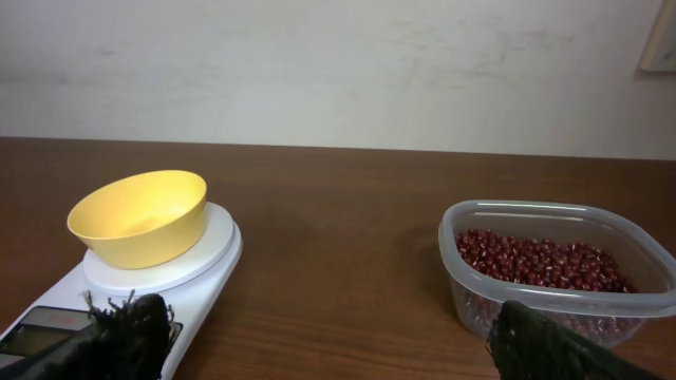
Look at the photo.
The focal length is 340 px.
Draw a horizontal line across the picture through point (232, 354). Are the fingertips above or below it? above
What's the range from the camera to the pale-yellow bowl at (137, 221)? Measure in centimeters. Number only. 36.3
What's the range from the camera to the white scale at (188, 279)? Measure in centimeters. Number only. 30.6
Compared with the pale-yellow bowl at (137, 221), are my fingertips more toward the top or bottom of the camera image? bottom
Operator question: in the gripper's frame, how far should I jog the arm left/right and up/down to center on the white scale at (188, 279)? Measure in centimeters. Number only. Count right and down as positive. (-13.2, 12.9)
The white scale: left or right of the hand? left
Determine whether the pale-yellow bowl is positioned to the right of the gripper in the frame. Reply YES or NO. NO
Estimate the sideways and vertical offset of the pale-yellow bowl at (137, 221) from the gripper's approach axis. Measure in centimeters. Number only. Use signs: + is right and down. (-21.1, 11.0)
